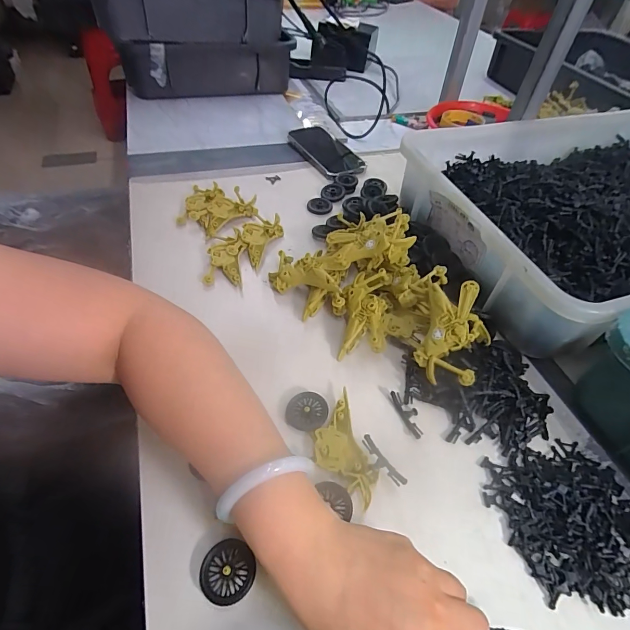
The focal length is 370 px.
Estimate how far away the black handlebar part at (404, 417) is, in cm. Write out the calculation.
Endpoints: (391, 390), (419, 438)
Physical size ≈ 5.2 cm
Apparent size = sqrt((419 - 391)^2 + (438 - 390)^2) = 56 px
Distance from the camera = focal length * physical size / apparent size = 370 * 5.2 / 56 = 34.4 cm
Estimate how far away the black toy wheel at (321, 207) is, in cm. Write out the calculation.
Endpoints: (306, 206), (332, 206)
Physical size ≈ 4.0 cm
Apparent size = 332 - 306 = 26 px
Distance from the camera = focal length * physical size / apparent size = 370 * 4.0 / 26 = 56.9 cm
